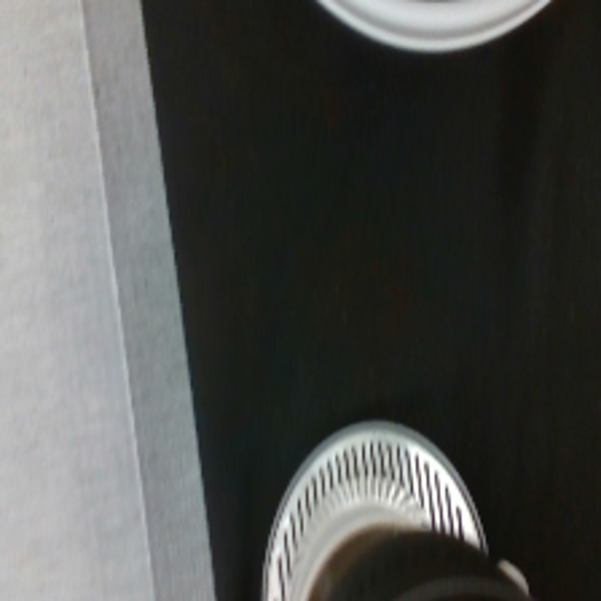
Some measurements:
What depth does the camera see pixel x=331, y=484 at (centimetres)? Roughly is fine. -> 44
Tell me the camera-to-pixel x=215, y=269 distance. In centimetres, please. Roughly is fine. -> 46
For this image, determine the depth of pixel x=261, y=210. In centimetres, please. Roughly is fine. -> 47
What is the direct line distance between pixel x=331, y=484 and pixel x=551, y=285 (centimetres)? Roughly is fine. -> 18
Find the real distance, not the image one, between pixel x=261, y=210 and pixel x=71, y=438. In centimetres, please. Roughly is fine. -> 17
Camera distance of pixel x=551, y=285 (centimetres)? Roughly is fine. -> 46
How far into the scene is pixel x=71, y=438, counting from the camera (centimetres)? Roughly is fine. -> 46
